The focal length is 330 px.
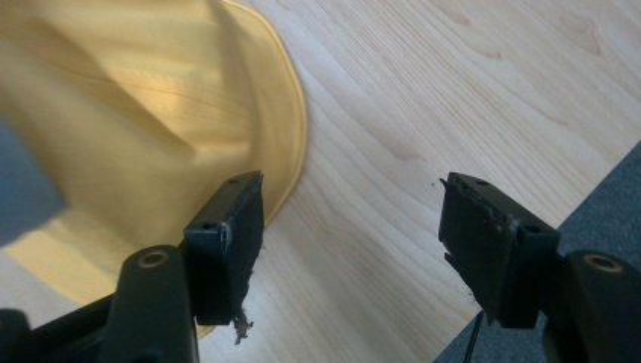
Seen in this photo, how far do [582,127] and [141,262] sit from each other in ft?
0.902

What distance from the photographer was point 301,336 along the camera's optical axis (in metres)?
0.186

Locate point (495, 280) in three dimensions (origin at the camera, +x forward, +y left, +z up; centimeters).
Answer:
(7.3, -3.9, -2.2)

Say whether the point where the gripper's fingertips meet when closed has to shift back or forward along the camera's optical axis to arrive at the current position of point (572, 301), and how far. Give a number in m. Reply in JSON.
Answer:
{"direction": "back", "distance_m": 0.056}

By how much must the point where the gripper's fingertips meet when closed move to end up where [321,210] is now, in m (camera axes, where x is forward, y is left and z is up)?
(0.087, 0.008, -0.012)

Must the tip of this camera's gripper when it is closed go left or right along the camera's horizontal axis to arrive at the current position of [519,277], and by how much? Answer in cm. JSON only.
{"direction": "right", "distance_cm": 3.3}

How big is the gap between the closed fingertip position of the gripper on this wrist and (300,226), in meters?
0.089

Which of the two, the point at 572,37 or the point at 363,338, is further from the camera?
the point at 572,37

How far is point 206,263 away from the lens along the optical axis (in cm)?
7.0

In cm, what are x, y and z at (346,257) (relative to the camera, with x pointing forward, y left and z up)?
(19.6, -1.6, -4.6)

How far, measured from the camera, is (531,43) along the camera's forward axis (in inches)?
9.19

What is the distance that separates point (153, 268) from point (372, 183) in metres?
0.157

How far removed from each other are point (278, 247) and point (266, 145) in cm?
6.0

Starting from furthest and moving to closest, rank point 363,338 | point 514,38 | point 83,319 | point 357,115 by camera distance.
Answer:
1. point 514,38
2. point 357,115
3. point 363,338
4. point 83,319

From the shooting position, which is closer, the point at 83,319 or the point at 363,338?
the point at 83,319

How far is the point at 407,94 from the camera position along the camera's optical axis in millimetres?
218

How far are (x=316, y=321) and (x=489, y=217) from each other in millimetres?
139

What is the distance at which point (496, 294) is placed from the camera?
7.3 cm

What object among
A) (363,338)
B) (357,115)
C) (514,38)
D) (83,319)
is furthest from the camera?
(514,38)

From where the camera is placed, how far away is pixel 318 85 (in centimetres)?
21.4

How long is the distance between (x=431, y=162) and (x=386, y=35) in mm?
93

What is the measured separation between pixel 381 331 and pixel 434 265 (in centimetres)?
5.1

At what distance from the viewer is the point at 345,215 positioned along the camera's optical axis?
0.200 meters

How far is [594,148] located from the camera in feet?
0.733

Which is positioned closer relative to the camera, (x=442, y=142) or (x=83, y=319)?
(x=83, y=319)

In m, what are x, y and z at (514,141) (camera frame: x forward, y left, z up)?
(0.219, -0.131, 0.027)

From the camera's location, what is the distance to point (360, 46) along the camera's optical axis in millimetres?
221
